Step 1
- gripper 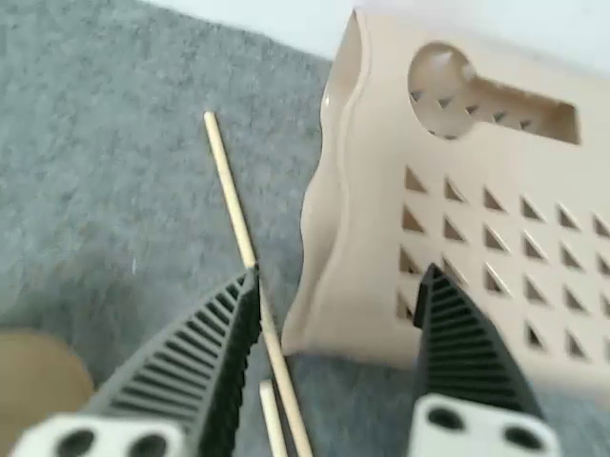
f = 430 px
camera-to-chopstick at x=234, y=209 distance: 21.5 centimetres
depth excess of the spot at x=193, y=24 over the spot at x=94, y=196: 4.1 centimetres
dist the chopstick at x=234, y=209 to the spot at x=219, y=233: 1.4 centimetres
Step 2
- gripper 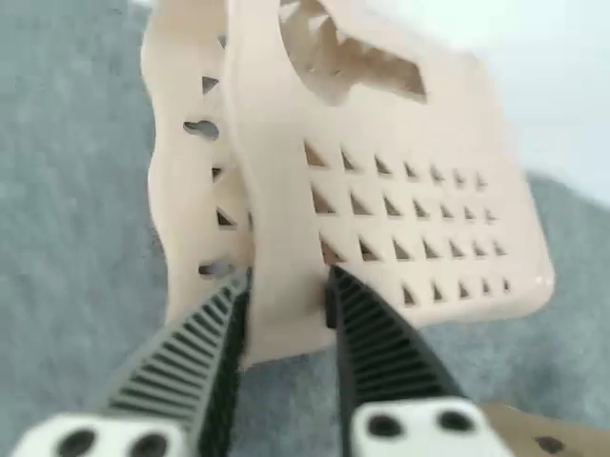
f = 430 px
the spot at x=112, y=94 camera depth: 19.1 centimetres
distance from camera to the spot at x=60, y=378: 15.8 centimetres
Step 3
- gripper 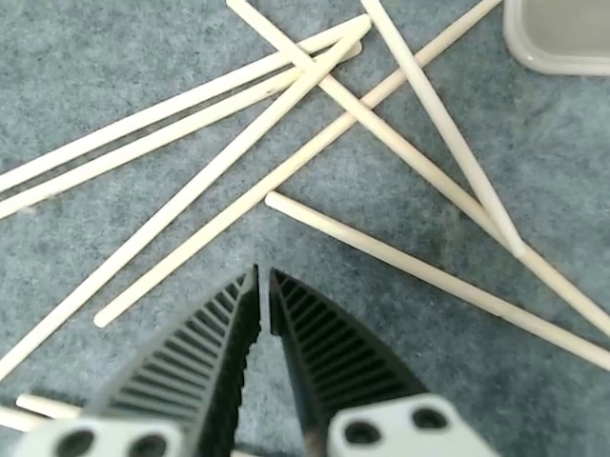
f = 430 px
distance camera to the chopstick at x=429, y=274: 15.2 centimetres
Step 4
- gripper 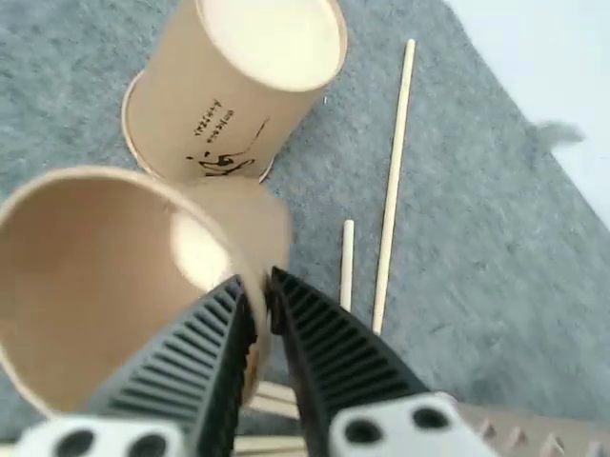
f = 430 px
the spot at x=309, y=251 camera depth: 22.4 centimetres
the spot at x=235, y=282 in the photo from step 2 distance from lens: 12.4 centimetres
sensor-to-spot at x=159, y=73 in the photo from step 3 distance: 16.9 centimetres
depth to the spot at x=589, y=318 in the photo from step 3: 14.9 centimetres
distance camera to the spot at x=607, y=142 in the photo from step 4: 32.0 centimetres
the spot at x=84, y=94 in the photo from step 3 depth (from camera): 17.0 centimetres
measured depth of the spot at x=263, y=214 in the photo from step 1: 21.8 centimetres
